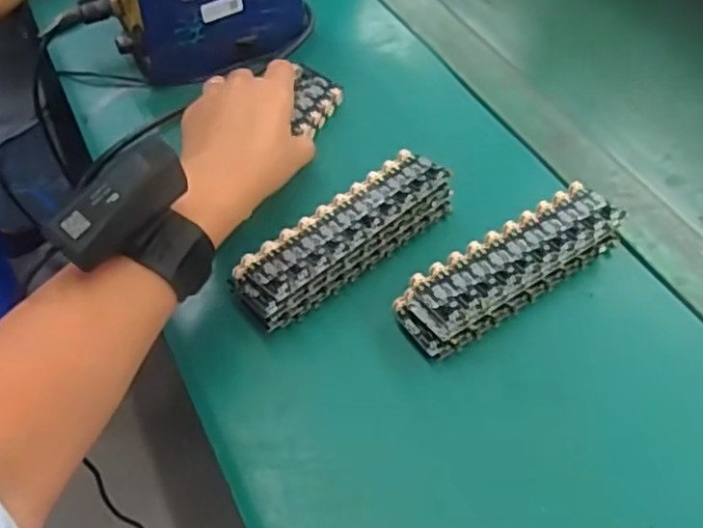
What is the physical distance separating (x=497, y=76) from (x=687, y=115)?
16.0cm

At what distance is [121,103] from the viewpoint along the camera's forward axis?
0.58 m

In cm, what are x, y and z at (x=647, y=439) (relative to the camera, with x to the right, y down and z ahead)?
(16.9, 10.0, 39.2)

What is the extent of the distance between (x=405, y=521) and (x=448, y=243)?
0.20 metres

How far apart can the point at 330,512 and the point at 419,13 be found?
0.48m

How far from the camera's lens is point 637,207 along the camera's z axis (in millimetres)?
496

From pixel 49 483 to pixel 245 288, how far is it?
0.16 meters

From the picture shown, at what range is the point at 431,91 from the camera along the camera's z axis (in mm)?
590

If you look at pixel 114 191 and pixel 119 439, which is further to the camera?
pixel 119 439

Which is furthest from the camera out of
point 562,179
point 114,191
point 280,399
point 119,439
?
point 119,439

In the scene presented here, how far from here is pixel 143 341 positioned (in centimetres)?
35.9

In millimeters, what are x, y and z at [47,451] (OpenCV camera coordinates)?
(-139, 85, 311)

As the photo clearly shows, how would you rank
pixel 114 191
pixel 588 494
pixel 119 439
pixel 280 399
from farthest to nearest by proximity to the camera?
pixel 119 439
pixel 280 399
pixel 588 494
pixel 114 191

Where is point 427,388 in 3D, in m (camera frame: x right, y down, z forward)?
(0.046, 0.075, 0.413)

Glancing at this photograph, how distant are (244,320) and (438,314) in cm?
12.4

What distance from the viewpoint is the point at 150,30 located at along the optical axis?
0.55 metres

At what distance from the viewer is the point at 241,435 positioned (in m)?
0.40

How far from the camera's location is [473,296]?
0.43 metres

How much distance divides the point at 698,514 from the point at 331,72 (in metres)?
0.43

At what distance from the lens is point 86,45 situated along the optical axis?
0.64m

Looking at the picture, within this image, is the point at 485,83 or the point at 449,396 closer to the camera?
the point at 449,396

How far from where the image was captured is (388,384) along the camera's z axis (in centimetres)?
41.6

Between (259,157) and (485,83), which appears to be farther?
(485,83)
